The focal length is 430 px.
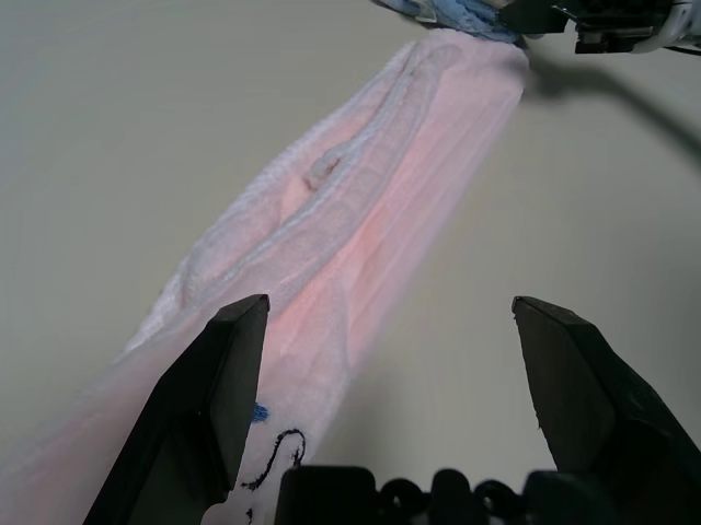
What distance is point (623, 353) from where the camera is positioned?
0.259 m

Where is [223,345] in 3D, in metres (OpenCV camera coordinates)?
(-0.026, 0.016, 0.089)

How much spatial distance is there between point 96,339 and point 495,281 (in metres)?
0.218

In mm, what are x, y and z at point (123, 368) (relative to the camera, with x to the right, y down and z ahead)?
(-93, 42, 177)

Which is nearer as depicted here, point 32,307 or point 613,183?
point 32,307

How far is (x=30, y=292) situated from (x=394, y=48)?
351 mm

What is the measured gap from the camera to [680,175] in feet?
1.312

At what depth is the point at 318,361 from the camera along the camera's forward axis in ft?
0.657

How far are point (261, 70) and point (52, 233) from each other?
19.4 centimetres

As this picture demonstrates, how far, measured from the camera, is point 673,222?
352 millimetres

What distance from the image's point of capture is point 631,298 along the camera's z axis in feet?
0.947

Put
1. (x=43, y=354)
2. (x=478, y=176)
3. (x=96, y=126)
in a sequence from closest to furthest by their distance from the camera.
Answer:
(x=43, y=354) < (x=96, y=126) < (x=478, y=176)

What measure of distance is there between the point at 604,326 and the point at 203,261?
0.242 meters

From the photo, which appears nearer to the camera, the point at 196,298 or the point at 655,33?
the point at 196,298

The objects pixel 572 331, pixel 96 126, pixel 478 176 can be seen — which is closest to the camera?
pixel 572 331

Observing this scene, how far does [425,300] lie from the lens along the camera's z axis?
0.247 metres

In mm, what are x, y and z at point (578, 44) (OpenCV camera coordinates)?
(203, -198, 379)

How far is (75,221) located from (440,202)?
214mm

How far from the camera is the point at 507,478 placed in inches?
7.88

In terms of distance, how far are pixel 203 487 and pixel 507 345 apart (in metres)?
0.199

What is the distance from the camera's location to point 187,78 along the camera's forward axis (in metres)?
0.302

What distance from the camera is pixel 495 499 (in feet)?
0.200
